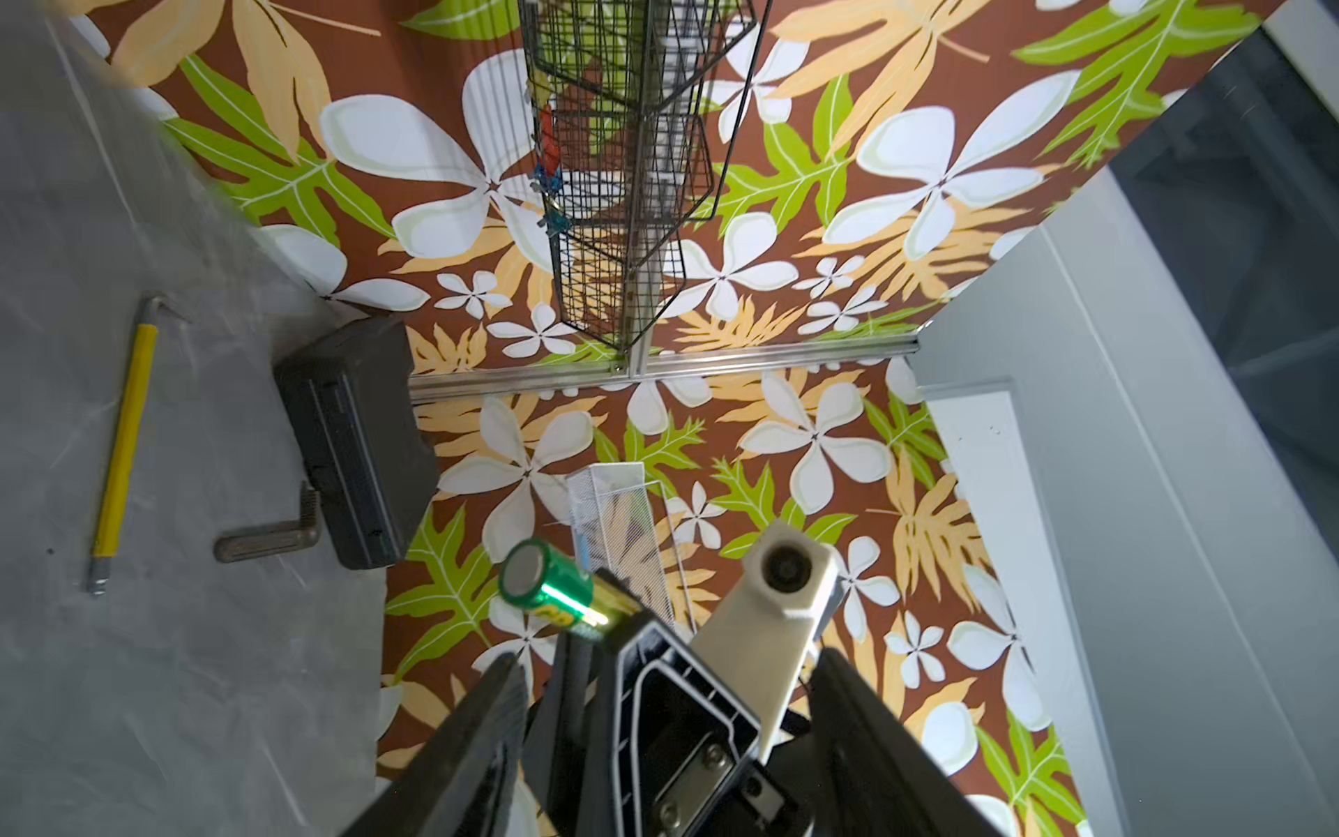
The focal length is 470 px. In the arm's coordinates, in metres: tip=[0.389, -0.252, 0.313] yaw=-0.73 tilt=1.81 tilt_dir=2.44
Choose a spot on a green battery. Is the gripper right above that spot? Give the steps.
Green battery: at (546, 585)
Where the gripper would land: left of the picture
Gap right in the picture ~ -0.016 m, ignoring height (the point only appears right of the landing spot because of the viewpoint)
Gap up in the picture ~ -0.014 m
Picture right, in the arm's axes = (cos(yaw), sin(yaw)) = (cos(-0.73), sin(-0.73)) = (0.745, -0.667)
Picture up, in the arm's axes = (-sin(yaw), cos(yaw)) = (0.667, 0.745)
Move = gap right * picture right + gap up * picture up = -0.016 * (0.745, -0.667) + (-0.014) * (0.667, 0.745) = (-0.021, 0.000) m
Target = tip + move = (0.389, -0.252) + (-0.021, 0.000) = (0.368, -0.252) m
Distance to move = sqrt((-0.021)**2 + 0.000**2) = 0.021 m
Lined up (within 0.02 m)? 0.021 >= 0.02, so no
